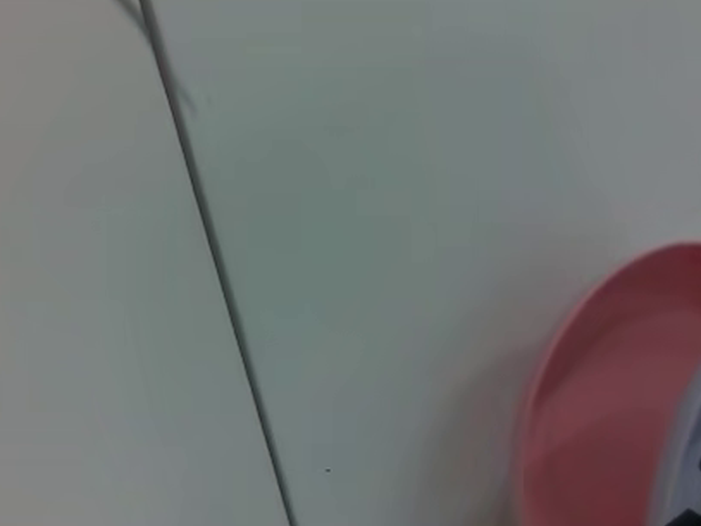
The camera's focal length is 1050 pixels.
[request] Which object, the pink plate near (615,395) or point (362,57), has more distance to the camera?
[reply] the pink plate near (615,395)
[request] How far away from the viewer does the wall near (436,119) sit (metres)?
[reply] 0.489 m
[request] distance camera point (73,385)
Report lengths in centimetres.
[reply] 40.4 cm
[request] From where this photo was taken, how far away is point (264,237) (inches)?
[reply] 17.4 in
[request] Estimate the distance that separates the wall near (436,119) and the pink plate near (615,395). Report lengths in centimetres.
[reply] 16.7 cm
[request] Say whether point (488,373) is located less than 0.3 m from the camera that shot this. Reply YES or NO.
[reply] NO
